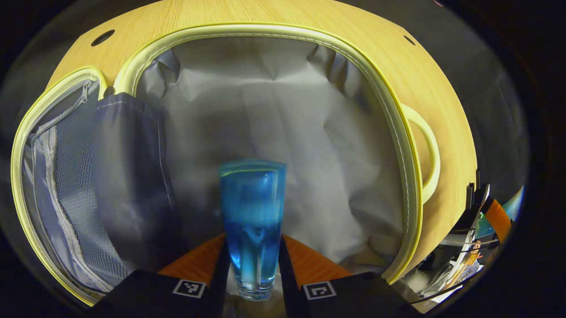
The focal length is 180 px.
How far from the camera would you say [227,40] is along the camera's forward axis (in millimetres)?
137

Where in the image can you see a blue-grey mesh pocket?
[66, 180]

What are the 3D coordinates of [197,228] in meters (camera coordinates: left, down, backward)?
(0.082, 0.078, -0.149)

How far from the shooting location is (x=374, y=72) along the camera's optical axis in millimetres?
142

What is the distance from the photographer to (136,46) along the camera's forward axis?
0.157m

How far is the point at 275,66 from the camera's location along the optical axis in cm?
17.6

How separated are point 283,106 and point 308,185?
0.101 metres

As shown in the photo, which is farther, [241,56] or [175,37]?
[241,56]

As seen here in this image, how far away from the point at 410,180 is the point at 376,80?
10.9 centimetres

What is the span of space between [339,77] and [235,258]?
211 mm

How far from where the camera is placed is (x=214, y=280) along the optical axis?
6.6 centimetres

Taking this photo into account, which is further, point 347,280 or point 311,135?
point 311,135

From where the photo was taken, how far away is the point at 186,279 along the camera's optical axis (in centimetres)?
6.1

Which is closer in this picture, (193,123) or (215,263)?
(215,263)

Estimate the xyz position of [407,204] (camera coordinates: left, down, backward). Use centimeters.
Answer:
(-11.4, 4.4, -12.9)

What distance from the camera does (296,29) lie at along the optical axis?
136 millimetres

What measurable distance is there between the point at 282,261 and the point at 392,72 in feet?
1.436

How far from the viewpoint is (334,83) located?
7.10 inches
